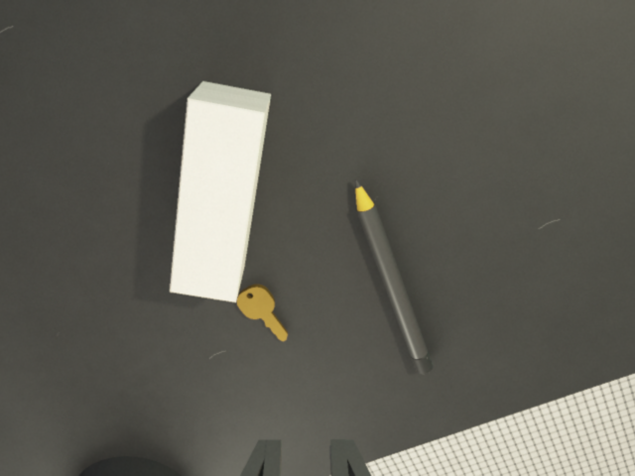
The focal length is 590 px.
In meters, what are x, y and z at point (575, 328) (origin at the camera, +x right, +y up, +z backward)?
(0.158, -0.055, -0.358)

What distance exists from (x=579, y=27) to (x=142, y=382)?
322mm

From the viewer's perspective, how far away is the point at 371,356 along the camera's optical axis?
0.367 metres

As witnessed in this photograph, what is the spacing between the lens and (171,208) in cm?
32.4

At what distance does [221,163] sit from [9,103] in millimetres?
122

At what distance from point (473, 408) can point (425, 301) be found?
0.090 m

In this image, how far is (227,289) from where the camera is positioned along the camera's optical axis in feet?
0.982

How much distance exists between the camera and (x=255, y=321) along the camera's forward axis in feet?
1.168

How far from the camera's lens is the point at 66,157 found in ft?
1.019

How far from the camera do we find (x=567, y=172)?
31.5 cm

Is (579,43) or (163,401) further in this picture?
(163,401)

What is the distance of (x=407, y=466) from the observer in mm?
1299

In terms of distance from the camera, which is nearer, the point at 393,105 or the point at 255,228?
the point at 393,105

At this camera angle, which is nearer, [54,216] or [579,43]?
[579,43]

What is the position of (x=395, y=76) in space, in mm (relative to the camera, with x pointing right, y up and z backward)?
(39, 80, -293)

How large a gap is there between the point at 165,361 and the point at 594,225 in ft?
0.879

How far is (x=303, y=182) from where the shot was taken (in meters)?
0.317

